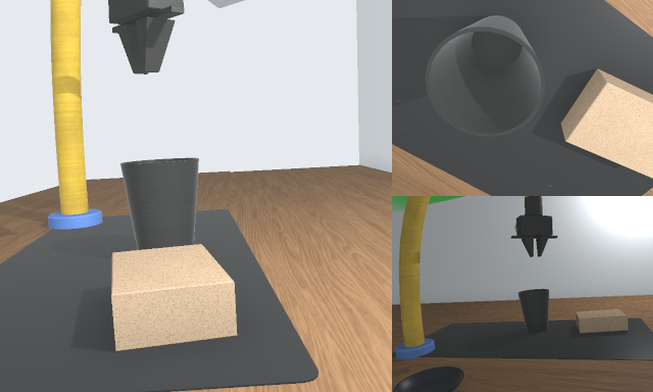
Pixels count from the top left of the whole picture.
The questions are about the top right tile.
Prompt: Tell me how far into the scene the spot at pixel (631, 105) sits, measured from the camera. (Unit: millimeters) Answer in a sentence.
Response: The distance from the camera to the spot at pixel (631, 105) is 286 mm.

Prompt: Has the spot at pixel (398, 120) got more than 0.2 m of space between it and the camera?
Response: yes

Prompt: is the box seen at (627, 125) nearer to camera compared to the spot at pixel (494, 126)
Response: no

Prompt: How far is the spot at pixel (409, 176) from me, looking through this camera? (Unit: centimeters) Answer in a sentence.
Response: From where the picture was taken, the spot at pixel (409, 176) is about 38.5 cm away.

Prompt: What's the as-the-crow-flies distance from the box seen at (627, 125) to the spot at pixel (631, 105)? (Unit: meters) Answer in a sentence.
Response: The vector from the box seen at (627, 125) to the spot at pixel (631, 105) has a length of 0.025 m.

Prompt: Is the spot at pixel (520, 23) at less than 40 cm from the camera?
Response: yes

